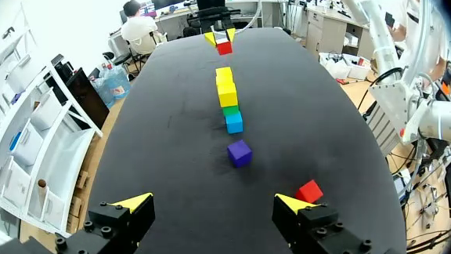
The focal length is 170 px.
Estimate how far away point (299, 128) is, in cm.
31.0
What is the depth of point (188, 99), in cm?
42.2
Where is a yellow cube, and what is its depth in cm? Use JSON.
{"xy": [226, 89], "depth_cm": 27.7}
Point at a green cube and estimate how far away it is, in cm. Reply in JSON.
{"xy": [229, 110], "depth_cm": 31.0}
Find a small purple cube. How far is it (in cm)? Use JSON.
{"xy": [239, 151], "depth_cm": 26.8}
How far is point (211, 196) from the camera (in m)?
0.258
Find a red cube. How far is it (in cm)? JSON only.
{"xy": [310, 193], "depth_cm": 20.3}
